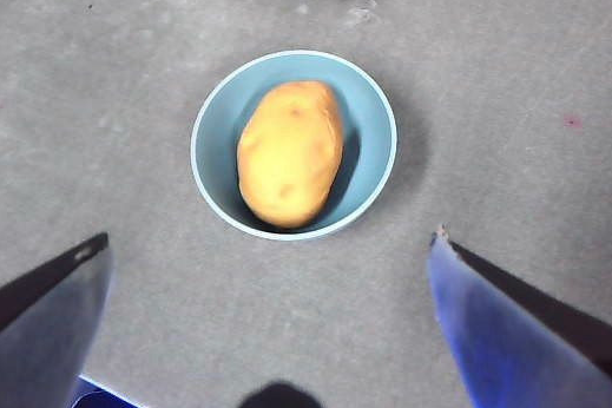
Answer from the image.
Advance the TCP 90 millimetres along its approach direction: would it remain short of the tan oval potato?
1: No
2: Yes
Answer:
2: Yes
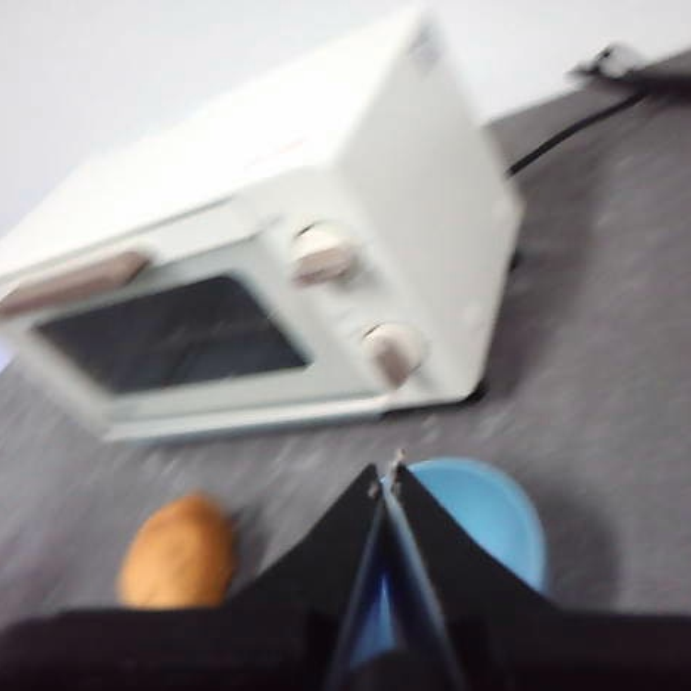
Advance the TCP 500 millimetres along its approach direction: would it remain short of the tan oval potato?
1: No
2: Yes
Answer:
1: No
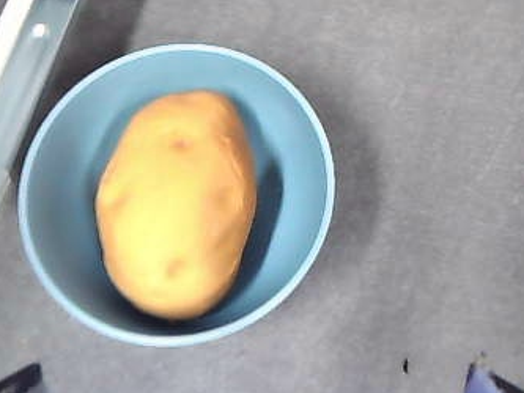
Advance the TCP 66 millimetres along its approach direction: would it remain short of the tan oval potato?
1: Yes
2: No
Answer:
1: Yes
